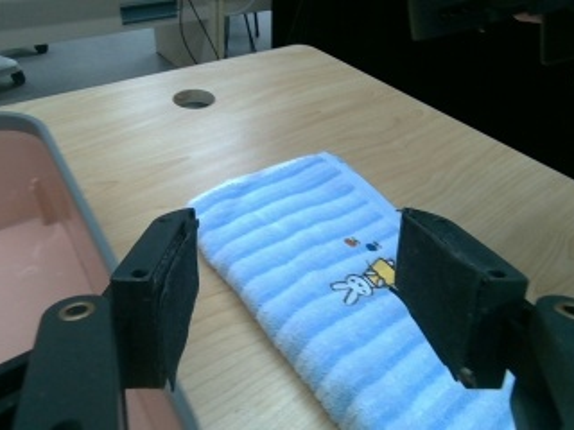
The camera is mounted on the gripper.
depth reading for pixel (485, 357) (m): 0.076
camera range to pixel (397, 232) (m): 0.309
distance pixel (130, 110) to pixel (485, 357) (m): 0.430
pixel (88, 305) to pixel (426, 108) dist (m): 0.502
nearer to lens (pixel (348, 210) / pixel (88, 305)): pixel (88, 305)
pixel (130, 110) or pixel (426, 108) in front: pixel (130, 110)
